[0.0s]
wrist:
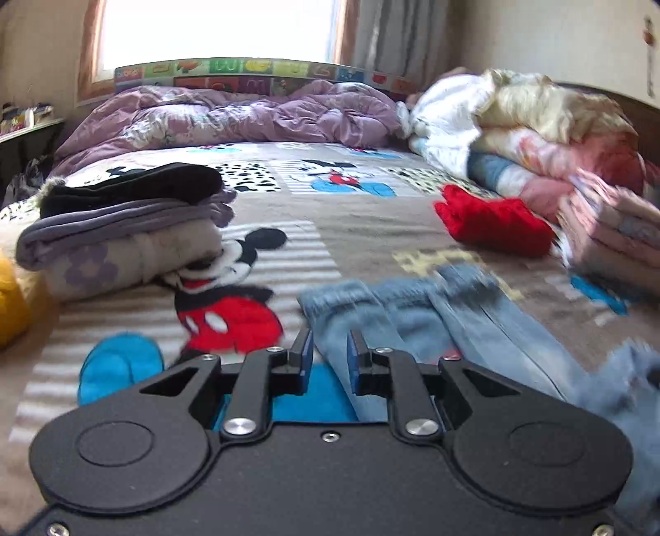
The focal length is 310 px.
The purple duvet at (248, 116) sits 1.177 m from the camera.
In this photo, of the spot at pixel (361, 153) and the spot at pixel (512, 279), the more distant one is the spot at pixel (361, 153).
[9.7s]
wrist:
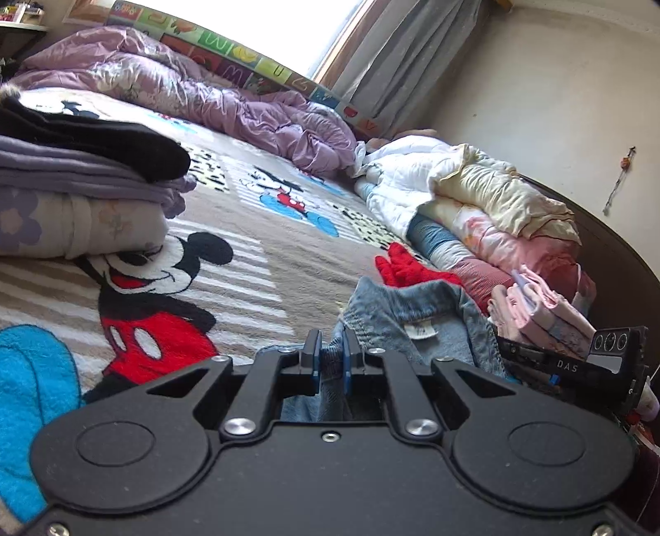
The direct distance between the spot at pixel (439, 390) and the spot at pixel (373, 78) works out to 1.903 m.
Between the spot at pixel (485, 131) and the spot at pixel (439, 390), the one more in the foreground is the spot at pixel (439, 390).
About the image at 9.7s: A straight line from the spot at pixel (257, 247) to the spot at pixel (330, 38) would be 1.693 m long.
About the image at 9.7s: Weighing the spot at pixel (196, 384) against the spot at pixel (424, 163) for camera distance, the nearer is the spot at pixel (196, 384).
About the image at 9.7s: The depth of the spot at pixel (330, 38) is 1.451 m.
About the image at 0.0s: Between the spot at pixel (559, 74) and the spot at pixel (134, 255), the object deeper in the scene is the spot at pixel (559, 74).
